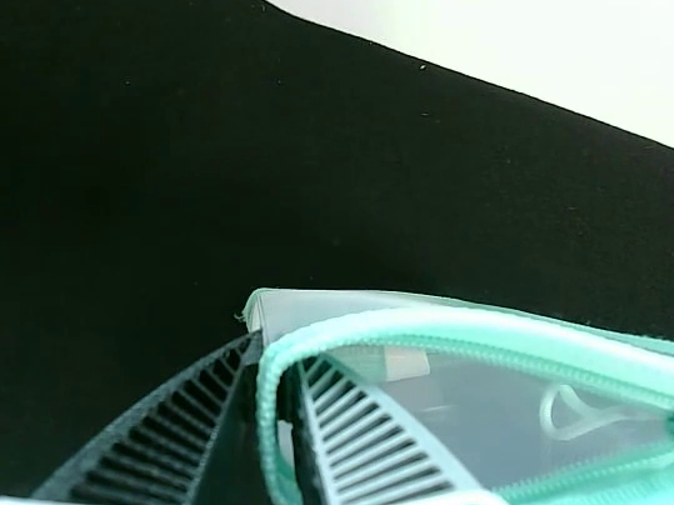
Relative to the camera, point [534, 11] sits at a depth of 360 millimeters.
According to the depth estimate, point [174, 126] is 297 millimeters from the camera.
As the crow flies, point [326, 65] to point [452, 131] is 83 millimeters.
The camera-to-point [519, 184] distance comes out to 341 millimeters.
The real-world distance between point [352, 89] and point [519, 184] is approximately 113 millimeters.
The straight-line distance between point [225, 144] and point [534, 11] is 210 millimeters.
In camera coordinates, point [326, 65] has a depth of 330 millimeters.
